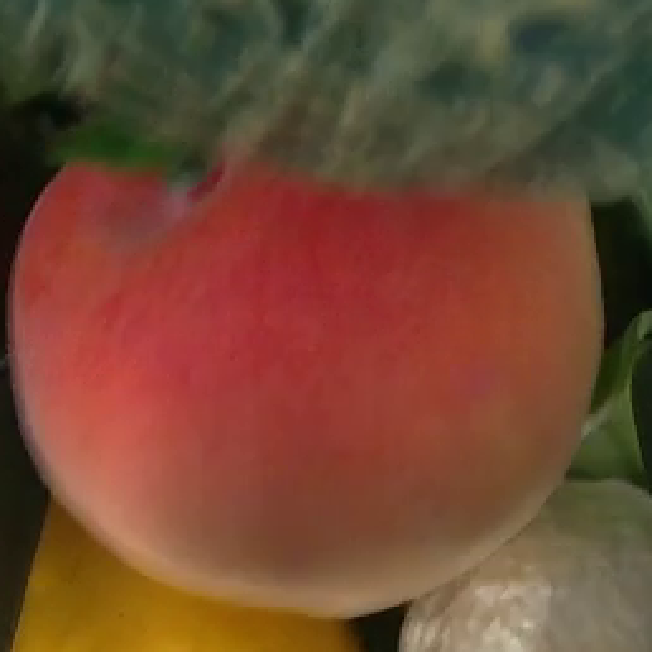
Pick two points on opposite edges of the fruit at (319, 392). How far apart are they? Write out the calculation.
Actual size ≈ 6.3 cm
Edge pixels: (14, 358), (579, 421)
Apparent size = sqrt((579 - 14)^2 + (421 - 358)^2) = 569 px
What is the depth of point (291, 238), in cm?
9.9
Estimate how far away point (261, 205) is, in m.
0.10
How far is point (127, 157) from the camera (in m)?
0.10
